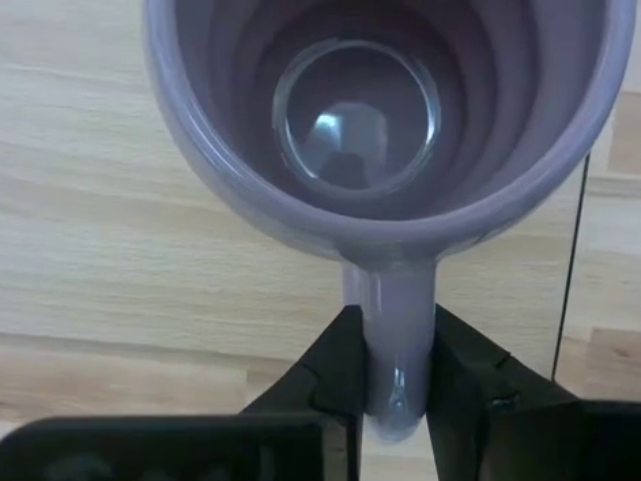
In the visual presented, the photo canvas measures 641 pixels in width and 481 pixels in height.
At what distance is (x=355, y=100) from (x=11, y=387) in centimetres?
24.0

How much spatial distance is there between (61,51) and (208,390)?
0.18 metres

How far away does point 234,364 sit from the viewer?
244mm

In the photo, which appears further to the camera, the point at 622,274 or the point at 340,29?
the point at 622,274

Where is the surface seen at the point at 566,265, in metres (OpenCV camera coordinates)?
(0.113, 0.011, 0.196)

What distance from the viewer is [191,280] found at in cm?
19.9

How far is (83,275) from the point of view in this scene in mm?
198

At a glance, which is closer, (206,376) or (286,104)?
(286,104)

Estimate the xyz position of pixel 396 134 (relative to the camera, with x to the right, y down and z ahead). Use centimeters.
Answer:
(2.7, -3.8, 15.6)

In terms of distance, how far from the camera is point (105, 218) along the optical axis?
0.645ft

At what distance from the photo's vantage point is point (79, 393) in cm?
24.5

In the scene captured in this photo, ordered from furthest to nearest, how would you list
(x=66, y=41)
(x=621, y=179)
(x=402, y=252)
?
(x=621, y=179), (x=66, y=41), (x=402, y=252)

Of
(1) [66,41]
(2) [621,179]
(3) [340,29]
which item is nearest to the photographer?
(3) [340,29]

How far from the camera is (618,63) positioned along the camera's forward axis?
0.251 ft

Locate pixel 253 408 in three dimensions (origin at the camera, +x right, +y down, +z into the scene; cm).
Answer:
(-0.9, 2.3, 6.1)

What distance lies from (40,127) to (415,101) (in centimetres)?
15.8

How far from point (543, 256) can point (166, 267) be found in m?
0.17

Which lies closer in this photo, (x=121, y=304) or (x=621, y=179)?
(x=121, y=304)

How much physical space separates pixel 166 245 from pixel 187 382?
8.9 cm

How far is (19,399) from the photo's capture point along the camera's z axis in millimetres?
245

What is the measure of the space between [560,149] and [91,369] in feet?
0.83

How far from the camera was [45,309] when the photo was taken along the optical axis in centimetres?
19.9

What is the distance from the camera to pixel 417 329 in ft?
0.27
